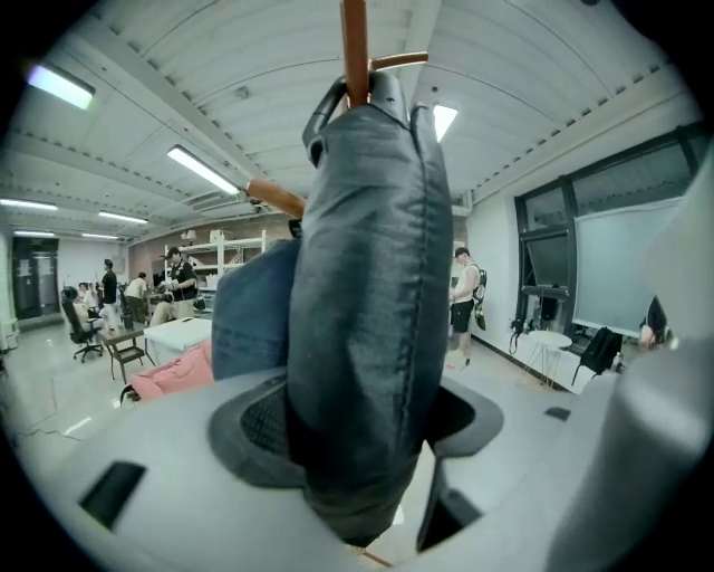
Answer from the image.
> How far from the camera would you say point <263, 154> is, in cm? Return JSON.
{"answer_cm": 161.0}
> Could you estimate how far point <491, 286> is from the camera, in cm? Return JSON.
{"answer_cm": 242.7}
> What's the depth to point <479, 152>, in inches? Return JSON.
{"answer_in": 61.1}
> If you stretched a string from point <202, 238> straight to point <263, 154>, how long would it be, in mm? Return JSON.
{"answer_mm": 2332}
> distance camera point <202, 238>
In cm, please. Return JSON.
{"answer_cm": 264.2}
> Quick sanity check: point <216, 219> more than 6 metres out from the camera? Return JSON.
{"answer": false}
